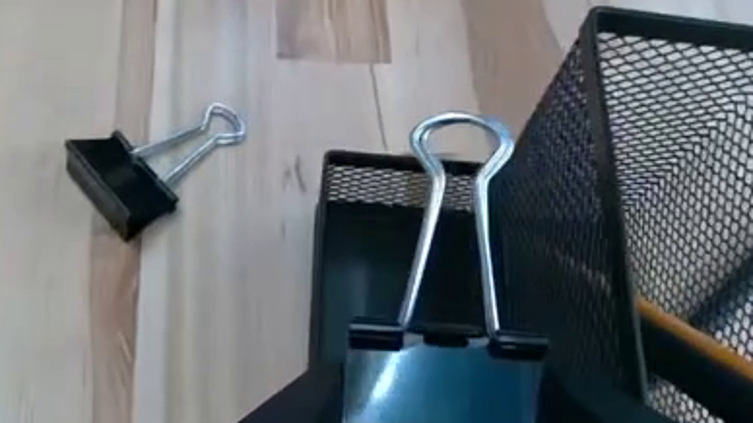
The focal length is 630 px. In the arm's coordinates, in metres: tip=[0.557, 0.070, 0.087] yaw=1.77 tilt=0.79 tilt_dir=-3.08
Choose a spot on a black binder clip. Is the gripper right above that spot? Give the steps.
Black binder clip: at (447, 385)
Spot straight below the gripper: (449, 384)
Error right in the picture ≈ -0.002 m
Error up in the picture ≈ -0.002 m
Picture right, in the arm's axes = (cos(yaw), sin(yaw)) = (cos(1.77), sin(1.77)) = (-0.198, 0.980)
Picture up, in the arm's axes = (-sin(yaw), cos(yaw)) = (-0.980, -0.198)
Move = error right × picture right + error up × picture up = -0.002 × (-0.198, 0.980) + (-0.002) × (-0.980, -0.198) = (0.002, -0.002) m
Target = tip + move = (0.557, 0.070) + (0.002, -0.002) = (0.559, 0.068) m
Distance to move = √(0.002² + (-0.002)²) = 0.003 m
Lined up (within 0.02 m)? 0.003 < 0.02, so yes
